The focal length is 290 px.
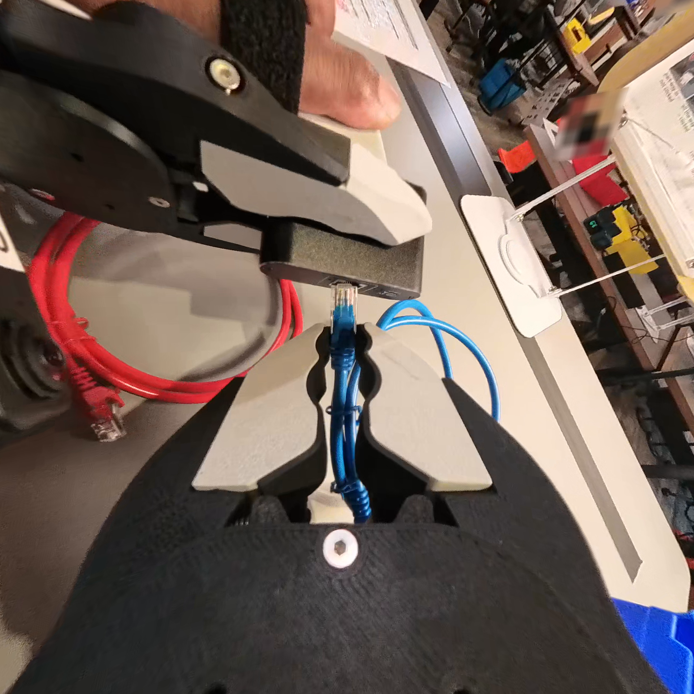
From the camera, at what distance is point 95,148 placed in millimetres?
75

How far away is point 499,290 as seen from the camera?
15.85 inches

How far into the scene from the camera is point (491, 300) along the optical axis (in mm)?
391

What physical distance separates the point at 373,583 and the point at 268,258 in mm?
101

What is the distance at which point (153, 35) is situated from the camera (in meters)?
0.059

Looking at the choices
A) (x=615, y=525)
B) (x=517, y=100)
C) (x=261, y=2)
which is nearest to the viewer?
(x=261, y=2)

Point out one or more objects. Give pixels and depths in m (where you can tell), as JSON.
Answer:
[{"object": "coiled red ethernet cord", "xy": [124, 376]}, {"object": "blue bin", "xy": [660, 653], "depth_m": 0.200}, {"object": "grey table", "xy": [512, 376], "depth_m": 0.366}, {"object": "blue ethernet cord", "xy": [344, 406]}]

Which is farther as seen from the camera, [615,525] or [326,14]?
[615,525]

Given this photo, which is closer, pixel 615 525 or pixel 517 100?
pixel 615 525

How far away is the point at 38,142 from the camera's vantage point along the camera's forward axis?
0.075m

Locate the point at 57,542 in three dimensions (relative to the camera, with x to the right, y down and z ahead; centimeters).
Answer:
(-13.3, 9.0, 13.4)

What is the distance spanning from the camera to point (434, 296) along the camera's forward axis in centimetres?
33.0

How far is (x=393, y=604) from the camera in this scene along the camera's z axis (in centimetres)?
4.4

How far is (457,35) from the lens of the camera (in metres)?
3.150

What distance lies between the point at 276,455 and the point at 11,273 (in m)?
0.100

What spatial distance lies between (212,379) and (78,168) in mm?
125

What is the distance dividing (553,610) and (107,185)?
14.8 cm

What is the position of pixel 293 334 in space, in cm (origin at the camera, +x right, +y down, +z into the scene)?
(-4.1, -1.0, 22.1)
